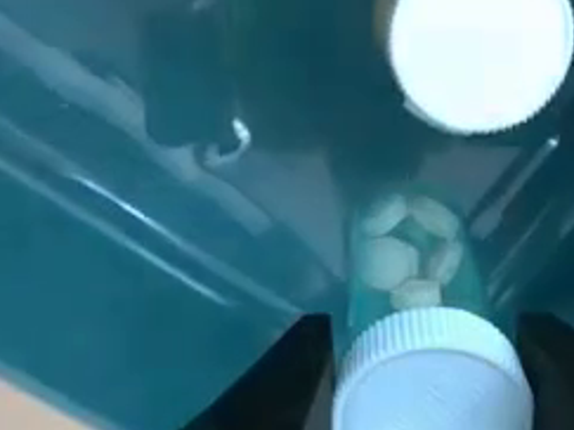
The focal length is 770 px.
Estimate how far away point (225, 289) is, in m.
0.182
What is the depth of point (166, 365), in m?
0.161
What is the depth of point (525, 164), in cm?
17.2
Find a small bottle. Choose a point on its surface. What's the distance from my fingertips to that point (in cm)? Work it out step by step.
Where the fingertips would meet: at (441, 352), depth ≈ 10.9 cm
Small bottle: at (431, 400), depth ≈ 9.3 cm
Ahead = object depth − fingertip depth = 9.3 − 10.9 = -1.6 cm
Right of the fingertips ≈ -0.3 cm
Down from the fingertips ≈ 0.3 cm
Distance = √(ahead² + right² + down²) = √((-1.6)² + (-0.3)² + 0.3²) = 1.7 cm
